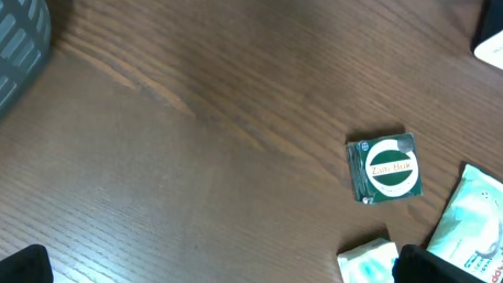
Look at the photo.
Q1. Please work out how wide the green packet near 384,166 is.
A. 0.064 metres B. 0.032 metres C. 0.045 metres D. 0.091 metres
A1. A

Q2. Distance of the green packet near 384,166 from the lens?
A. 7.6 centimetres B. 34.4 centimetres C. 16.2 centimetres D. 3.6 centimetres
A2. B

